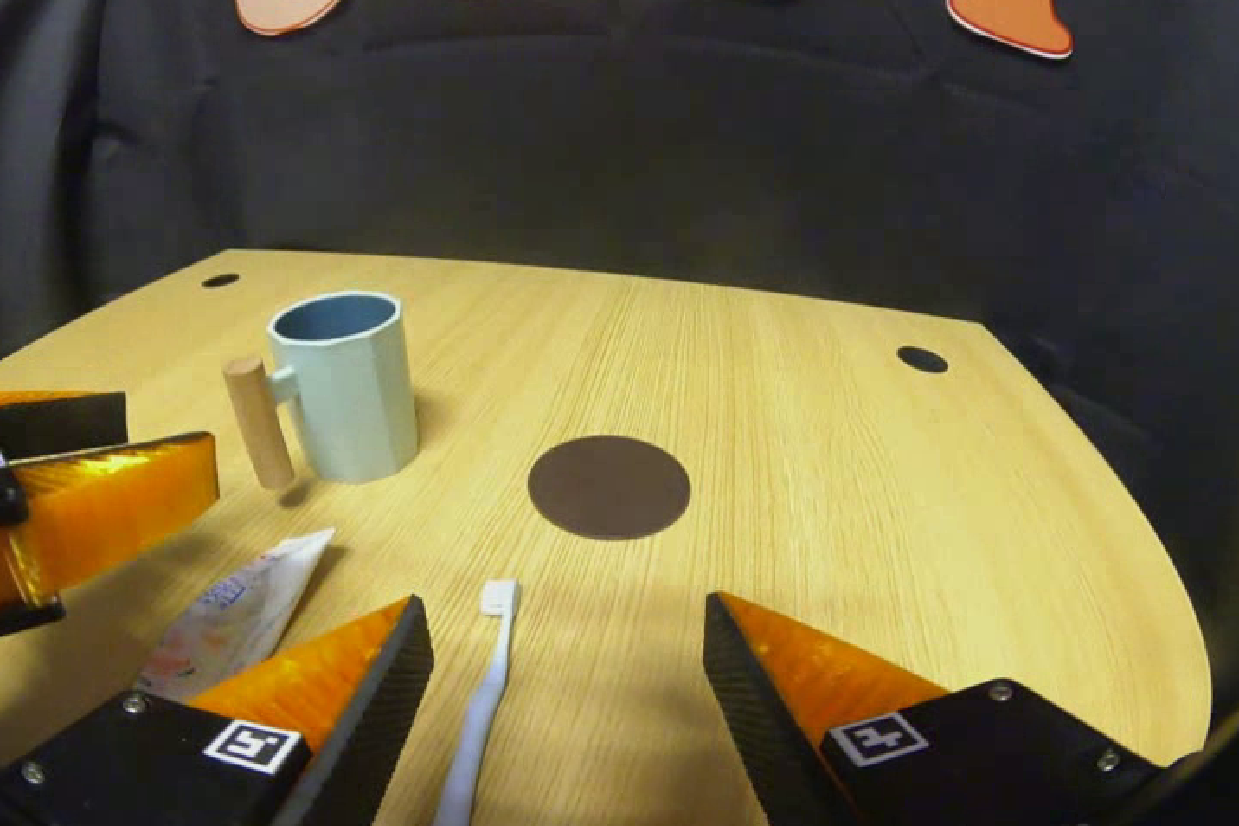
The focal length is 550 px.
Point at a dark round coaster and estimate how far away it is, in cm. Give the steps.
Pixel: (608, 487)
Edges: (528, 488), (691, 488)
Size in pixels = 691 - 528 = 163 px
Real size ~ 8.5 cm
Depth = focal length * real size / size in pixels = 550 * 8.5 / 163 = 28.7 cm
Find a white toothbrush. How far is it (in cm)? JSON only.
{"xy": [469, 745], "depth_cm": 14.6}
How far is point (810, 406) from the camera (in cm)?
35.5
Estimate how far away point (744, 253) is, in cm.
56.2
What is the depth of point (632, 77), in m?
0.486
